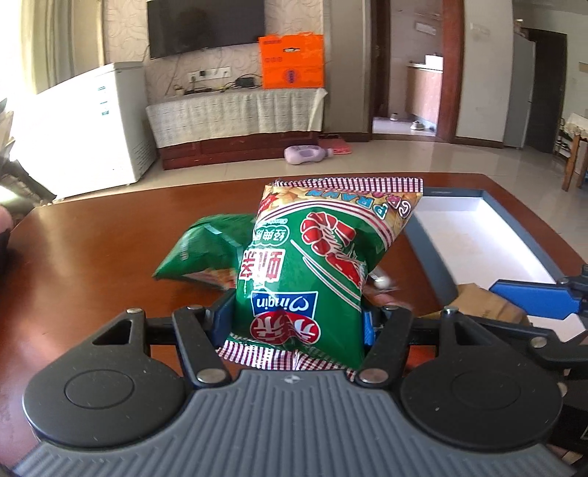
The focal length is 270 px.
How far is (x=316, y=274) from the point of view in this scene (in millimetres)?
116

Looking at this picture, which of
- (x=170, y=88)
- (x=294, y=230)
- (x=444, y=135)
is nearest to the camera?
(x=294, y=230)

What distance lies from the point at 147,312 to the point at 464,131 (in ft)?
10.21

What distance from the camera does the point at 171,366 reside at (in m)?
0.21

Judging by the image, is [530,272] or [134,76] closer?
[530,272]

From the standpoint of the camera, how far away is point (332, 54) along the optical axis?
1856mm

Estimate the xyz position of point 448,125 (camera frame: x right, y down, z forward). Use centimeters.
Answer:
(158.5, -108.2, 238.9)

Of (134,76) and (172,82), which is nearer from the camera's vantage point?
(134,76)

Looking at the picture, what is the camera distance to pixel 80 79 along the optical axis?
1132 mm

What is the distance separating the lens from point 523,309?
11.1cm

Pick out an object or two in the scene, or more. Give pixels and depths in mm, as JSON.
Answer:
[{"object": "green prawn cracker bag", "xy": [315, 264], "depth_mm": 118}]

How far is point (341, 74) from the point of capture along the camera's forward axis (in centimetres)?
195.8

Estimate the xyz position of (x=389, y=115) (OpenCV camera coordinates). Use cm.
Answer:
(129.0, -156.8, 338.4)

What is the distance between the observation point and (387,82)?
3.14m

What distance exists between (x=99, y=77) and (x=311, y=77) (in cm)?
138.5

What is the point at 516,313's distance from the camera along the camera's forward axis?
0.354ft

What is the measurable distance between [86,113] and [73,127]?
5.92 inches

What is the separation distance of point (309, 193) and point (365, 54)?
2.30m
